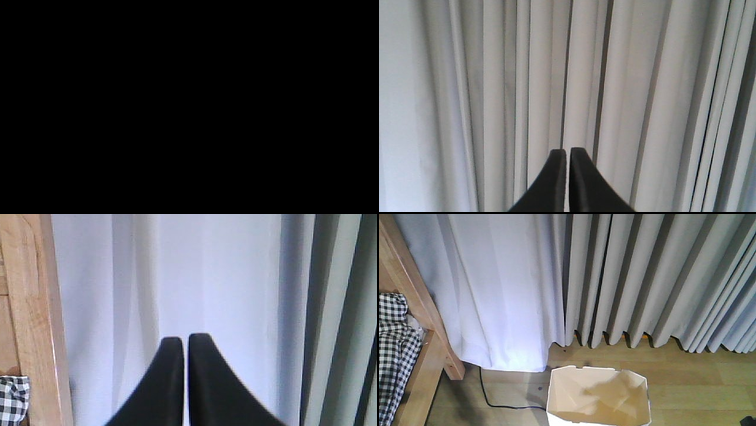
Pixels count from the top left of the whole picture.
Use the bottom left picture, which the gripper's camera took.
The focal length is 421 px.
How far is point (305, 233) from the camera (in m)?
0.823
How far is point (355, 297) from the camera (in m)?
0.927
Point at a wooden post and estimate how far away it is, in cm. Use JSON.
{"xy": [26, 277], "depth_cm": 64.9}
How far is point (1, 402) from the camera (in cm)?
69.2
